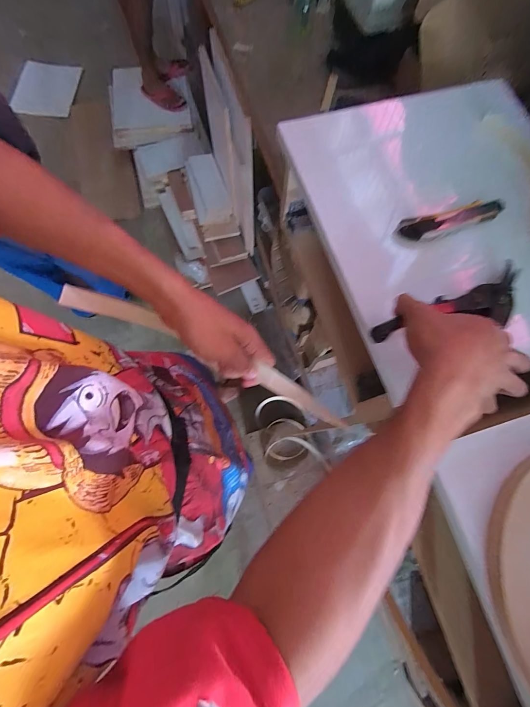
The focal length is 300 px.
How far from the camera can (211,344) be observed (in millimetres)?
312

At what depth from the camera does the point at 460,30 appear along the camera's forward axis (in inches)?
24.97

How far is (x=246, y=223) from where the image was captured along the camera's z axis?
1399mm

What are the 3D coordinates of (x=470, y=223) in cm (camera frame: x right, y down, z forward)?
(28.4, -18.1, 40.8)

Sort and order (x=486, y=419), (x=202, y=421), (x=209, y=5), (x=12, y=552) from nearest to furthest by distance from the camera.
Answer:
1. (x=12, y=552)
2. (x=486, y=419)
3. (x=202, y=421)
4. (x=209, y=5)

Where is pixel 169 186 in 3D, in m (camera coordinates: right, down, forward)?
(-0.491, -0.868, 1.549)

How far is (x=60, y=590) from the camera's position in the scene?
0.545 feet

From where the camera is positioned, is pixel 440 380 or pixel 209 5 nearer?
pixel 440 380

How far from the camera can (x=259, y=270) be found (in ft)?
5.206

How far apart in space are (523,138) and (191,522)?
0.723m

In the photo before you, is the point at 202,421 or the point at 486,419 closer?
the point at 486,419

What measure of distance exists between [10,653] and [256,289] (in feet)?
4.786

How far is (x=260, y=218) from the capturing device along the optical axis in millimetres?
1196

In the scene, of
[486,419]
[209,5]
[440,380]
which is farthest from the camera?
[209,5]

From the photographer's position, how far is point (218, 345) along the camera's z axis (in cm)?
31.3

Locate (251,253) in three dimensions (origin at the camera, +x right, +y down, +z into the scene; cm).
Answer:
(-6.6, -52.2, 155.6)

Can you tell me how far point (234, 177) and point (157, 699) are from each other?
1.503 meters

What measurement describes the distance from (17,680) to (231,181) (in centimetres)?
151.7

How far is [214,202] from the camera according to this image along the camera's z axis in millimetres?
1446

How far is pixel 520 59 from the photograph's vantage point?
68.5cm

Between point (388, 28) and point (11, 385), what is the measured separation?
1105 mm

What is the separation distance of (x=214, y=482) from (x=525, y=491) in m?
0.384
